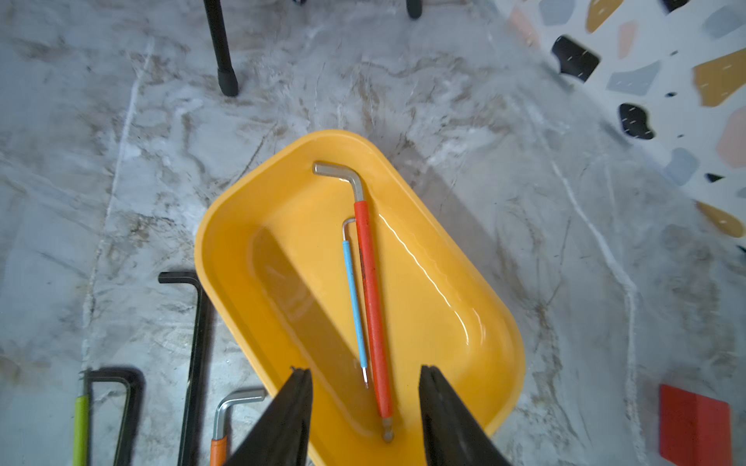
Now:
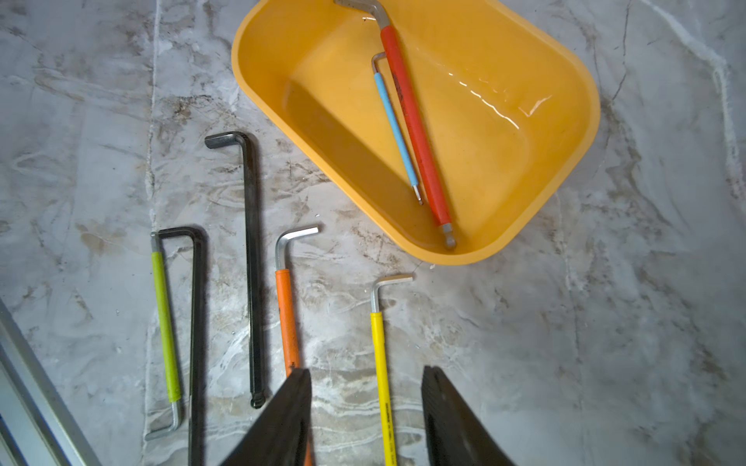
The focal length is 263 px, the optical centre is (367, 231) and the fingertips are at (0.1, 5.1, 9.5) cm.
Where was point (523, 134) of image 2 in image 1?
[467, 334]
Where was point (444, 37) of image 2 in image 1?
[410, 223]
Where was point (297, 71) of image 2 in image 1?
[270, 218]
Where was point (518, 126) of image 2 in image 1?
[463, 324]
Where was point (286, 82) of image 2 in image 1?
[257, 228]
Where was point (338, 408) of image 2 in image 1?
out of view
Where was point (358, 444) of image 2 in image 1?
out of view
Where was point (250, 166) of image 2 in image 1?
[203, 310]
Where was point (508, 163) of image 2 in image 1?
[452, 352]
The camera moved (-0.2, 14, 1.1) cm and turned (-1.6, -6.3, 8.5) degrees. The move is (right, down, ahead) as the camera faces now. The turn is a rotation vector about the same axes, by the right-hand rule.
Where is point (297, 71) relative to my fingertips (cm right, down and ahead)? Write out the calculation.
In image 1: (270, 218)
Lens distortion: small
With the camera's turn undone = (270, 218) rotated by (1.6, 6.3, -8.5) degrees = (300, 223)
Parallax in y = 223 − 71 = 152 px
Pixels from centre = 223 − 231 = -8 px
Depth = (focal length × move down − pixels from centre × move ahead) / parallax = (263 × 14 − (-8) × 1.1) / 152 = (3682 − (-8.8)) / 152 = 3690.8 / 152 = 24.3 cm
Right of the camera ≈ -6.5 cm
Down from the camera ≈ -13.8 cm
From the fingertips = (right, down, depth) − fingertips = (-6.5, -13.8, 24.3) − (0.1, 5.1, 9.5) = (-6.6, -18.9, 14.8) cm
Would closing now pinch that exact spot? no
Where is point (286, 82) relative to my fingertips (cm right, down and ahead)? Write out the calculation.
In image 1: (257, 228)
Lens distortion: small
With the camera's turn undone = (257, 228) rotated by (1.6, 6.3, -8.5) degrees = (290, 235)
Parallax in y = 235 − 82 = 153 px
Pixels from centre = 235 − 231 = 4 px
Depth = (focal length × move down − pixels from centre × move ahead) / parallax = (263 × 14 − 4 × 1.1) / 153 = (3682 − 4.4) / 153 = 3677.6 / 153 = 24.0 cm
Right of the camera ≈ -7.4 cm
Down from the camera ≈ -12.7 cm
From the fingertips = (right, down, depth) − fingertips = (-7.4, -12.7, 24.0) − (0.1, 5.1, 9.5) = (-7.5, -17.8, 14.5) cm
Would closing now pinch that exact spot? no
